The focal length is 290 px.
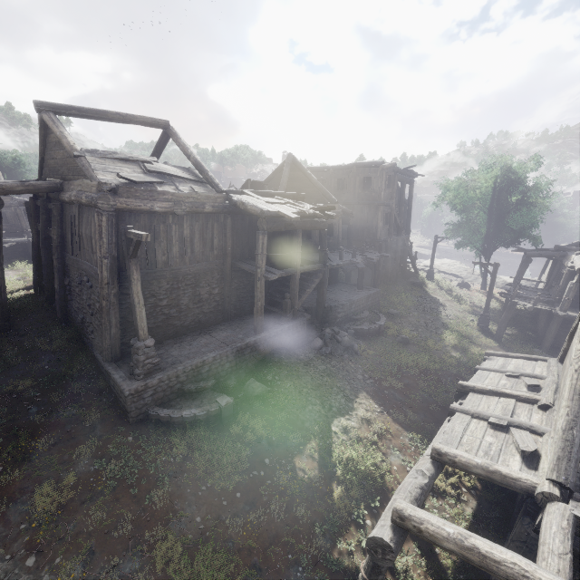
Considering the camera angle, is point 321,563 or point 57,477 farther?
point 57,477

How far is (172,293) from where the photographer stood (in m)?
11.7

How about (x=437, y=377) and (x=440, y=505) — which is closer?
(x=440, y=505)

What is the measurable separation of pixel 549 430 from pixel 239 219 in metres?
12.9

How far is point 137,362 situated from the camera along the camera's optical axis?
9234 mm

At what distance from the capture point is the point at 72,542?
621 cm

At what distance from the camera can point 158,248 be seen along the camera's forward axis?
428 inches

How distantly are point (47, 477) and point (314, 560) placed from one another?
6850 mm

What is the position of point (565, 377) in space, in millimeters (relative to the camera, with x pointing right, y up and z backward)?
(8306, -2641, -8758)

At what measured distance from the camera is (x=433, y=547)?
7262 millimetres

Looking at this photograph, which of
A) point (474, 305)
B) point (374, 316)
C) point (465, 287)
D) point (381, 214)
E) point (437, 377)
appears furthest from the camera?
point (465, 287)

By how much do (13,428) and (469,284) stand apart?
39.2m

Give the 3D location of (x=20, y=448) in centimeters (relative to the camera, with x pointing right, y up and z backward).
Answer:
(-722, -423, -776)

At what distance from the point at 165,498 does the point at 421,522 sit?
593 centimetres

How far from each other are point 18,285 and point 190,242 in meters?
12.9

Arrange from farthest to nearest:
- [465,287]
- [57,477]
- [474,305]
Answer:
1. [465,287]
2. [474,305]
3. [57,477]

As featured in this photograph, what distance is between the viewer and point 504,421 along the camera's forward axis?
8.12m

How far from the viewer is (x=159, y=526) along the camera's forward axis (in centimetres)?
675

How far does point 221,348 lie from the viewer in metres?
11.5

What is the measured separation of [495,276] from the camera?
1942 cm

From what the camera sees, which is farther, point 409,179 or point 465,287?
point 465,287

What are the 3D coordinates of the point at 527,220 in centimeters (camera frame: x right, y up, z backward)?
(2367, 690, -2886)

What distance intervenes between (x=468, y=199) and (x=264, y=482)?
30395 millimetres
